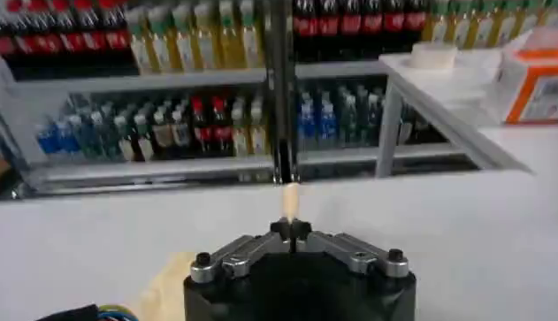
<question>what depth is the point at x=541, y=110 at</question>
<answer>41.1 cm</answer>
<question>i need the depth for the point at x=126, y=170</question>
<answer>112.6 cm</answer>
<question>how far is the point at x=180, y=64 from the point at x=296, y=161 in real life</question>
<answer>52.9 cm</answer>
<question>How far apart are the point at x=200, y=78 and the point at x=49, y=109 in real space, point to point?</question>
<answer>71.3 cm</answer>
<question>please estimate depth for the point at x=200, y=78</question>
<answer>98.6 cm</answer>
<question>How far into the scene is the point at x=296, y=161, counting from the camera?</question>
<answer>110.4 cm</answer>
